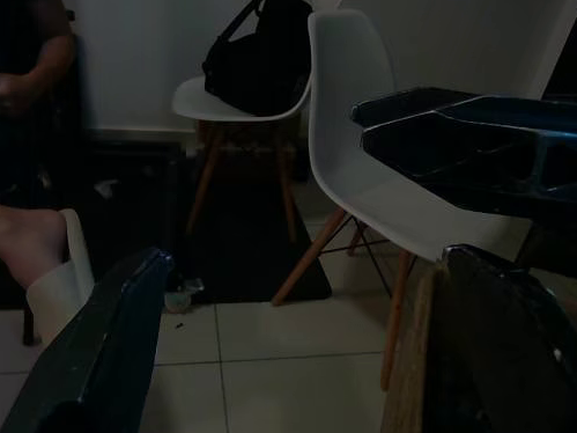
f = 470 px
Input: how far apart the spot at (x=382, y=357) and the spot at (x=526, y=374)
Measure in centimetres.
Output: 111 centimetres
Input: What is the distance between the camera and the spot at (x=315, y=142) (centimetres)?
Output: 98 centimetres
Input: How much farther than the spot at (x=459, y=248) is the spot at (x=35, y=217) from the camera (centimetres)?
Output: 56 centimetres
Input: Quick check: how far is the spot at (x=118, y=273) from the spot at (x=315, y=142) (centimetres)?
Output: 91 centimetres
